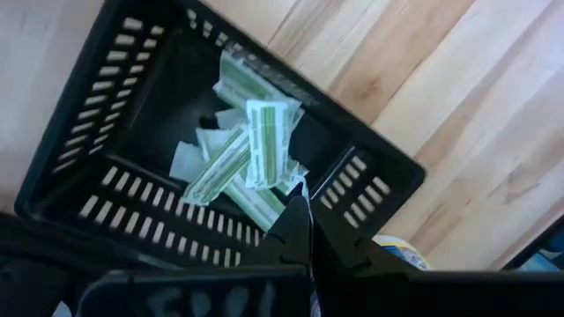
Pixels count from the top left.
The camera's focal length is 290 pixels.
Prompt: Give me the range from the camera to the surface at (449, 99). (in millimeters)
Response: 192

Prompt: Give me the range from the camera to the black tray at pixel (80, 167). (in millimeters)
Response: 138

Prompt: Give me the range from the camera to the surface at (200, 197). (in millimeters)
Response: 172

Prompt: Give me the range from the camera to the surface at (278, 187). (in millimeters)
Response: 188

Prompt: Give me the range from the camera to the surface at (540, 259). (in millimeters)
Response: 286

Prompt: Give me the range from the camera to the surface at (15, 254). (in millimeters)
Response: 158

